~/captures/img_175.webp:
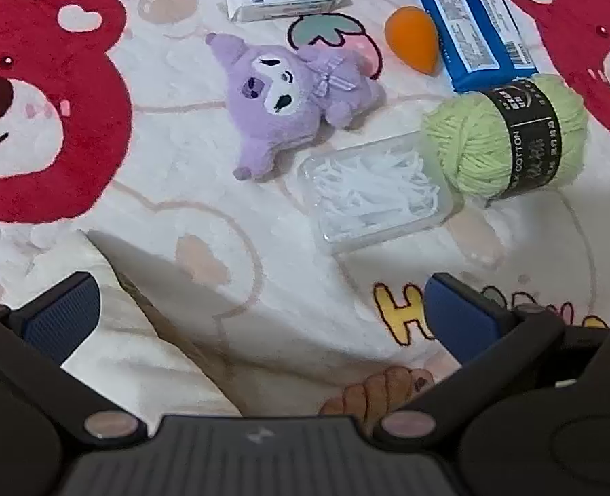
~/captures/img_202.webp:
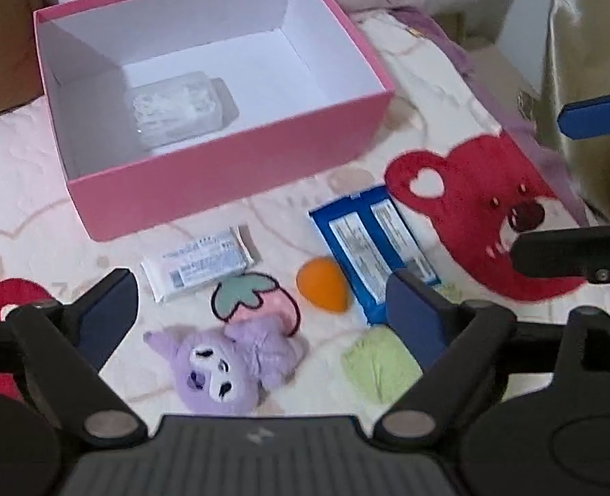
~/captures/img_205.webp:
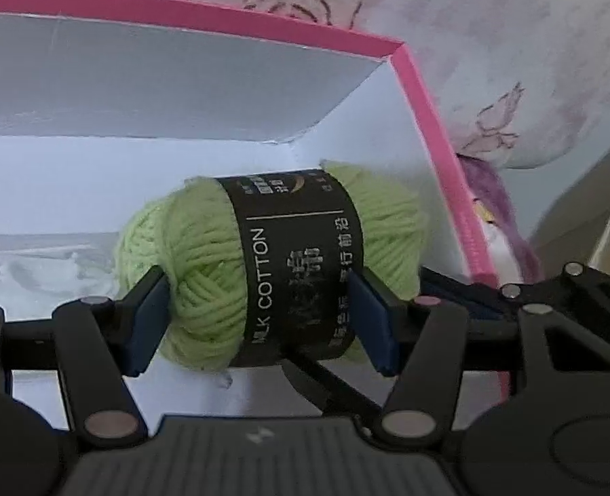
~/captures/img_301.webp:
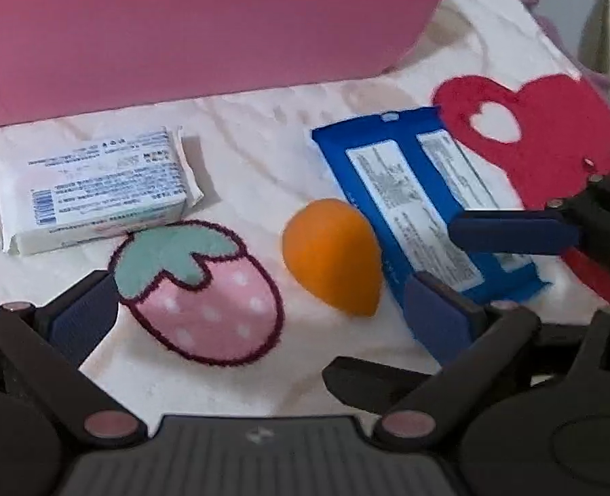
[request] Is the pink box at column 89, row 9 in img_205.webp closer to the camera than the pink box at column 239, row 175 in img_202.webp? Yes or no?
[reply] Yes.
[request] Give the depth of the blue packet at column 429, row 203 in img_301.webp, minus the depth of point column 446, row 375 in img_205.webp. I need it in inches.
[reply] 6.7 inches.
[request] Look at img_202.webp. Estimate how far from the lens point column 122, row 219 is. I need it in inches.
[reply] 16.0 inches.
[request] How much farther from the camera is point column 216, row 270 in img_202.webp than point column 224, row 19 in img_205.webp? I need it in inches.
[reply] 9.5 inches.
